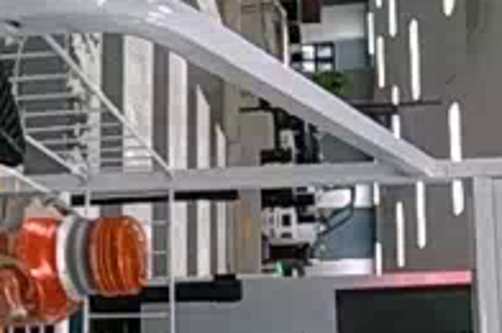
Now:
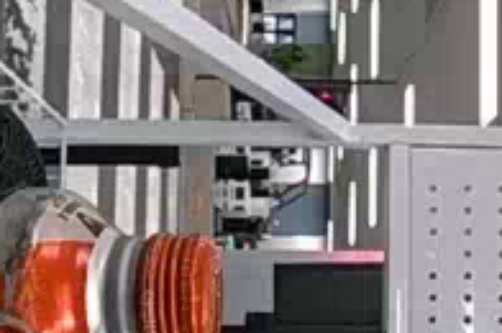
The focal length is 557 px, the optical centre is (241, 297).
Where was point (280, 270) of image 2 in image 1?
[341, 295]
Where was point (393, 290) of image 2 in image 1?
[483, 313]
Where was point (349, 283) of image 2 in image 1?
[415, 306]
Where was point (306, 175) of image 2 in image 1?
[351, 199]
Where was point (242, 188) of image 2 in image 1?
[287, 215]
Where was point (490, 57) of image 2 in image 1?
out of view
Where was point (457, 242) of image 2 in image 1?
out of view
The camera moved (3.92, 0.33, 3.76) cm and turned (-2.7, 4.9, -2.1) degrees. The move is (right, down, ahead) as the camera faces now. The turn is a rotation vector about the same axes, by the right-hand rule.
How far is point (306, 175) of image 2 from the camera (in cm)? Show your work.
Same point in image 1: (351, 199)
Lens distortion: small
Corrected for the turn = (351, 199) rotated by (2.7, -4.9, 2.1) degrees = (307, 176)
Parallax in x = 307 − 306 = 1 px, too small to triangulate
Depth ≈ 722.7 cm
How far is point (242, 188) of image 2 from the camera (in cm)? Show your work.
Same point in image 1: (287, 215)
Lens distortion: small
Corrected for the turn = (287, 215) rotated by (2.7, -4.9, 2.1) degrees = (243, 189)
Parallax in x = 243 − 242 = 1 px, too small to triangulate
Depth ≈ 732.6 cm
